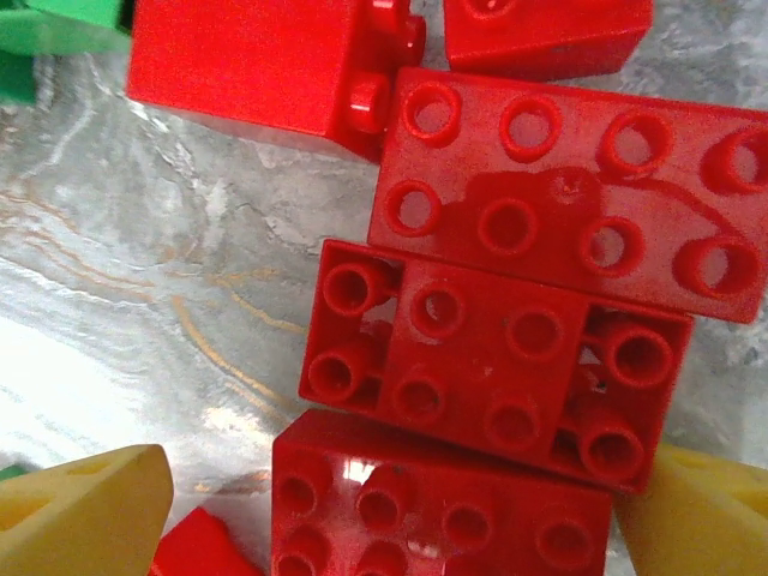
If I poke the left side of the red lego near (375, 498), as seen in the image, does it move closer to the green lego brick near (19, 72)? Return JSON. -> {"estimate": "no"}
If a card slides sideways across the lens and the red lego near (375, 498) is still visible after the green lego brick near (19, 72) is hidden, which side did the card come from, right or left? Return JSON. -> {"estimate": "left"}
Sliding a ruler held flat across the picture from its bottom edge upward, which of the red lego near (375, 498) or the green lego brick near (19, 72) does the ruler reach first? Return JSON. -> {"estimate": "the red lego"}
